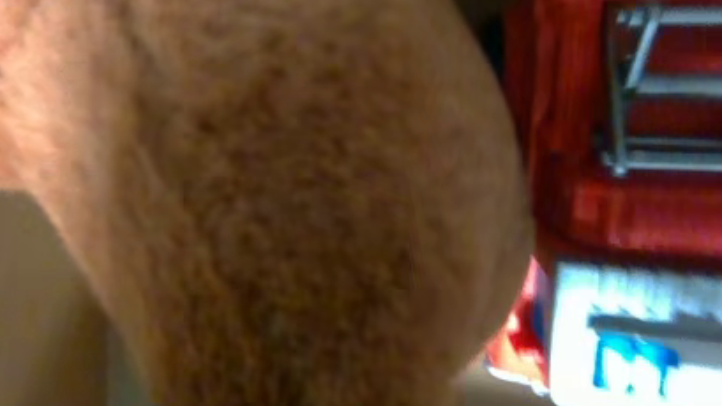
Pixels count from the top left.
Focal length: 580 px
How far am I from the brown plush toy at <260, 156>, measured at the fingertips?
4.3 cm.
